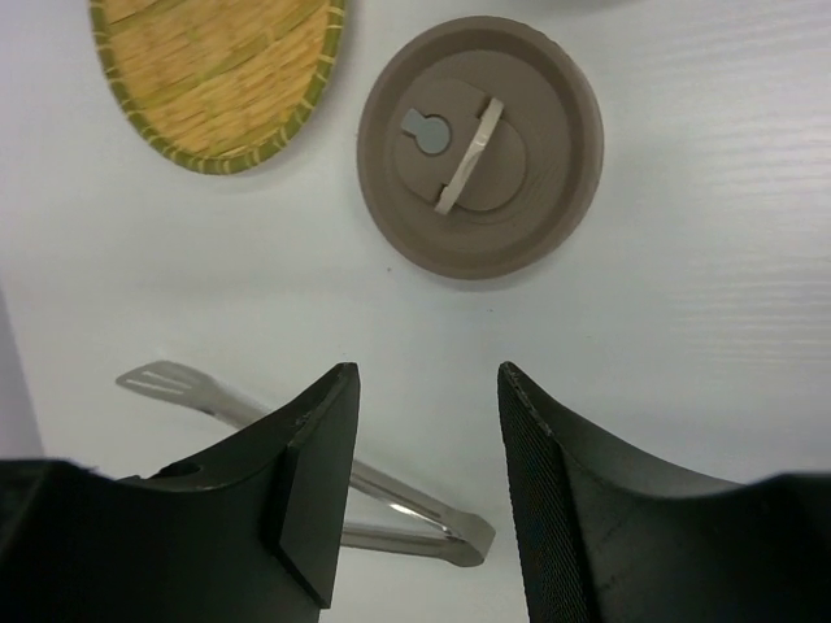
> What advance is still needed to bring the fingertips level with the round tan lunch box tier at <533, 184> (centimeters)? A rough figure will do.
11 centimeters
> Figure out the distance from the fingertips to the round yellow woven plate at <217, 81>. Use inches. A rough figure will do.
9 inches
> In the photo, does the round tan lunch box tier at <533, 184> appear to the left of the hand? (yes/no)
no
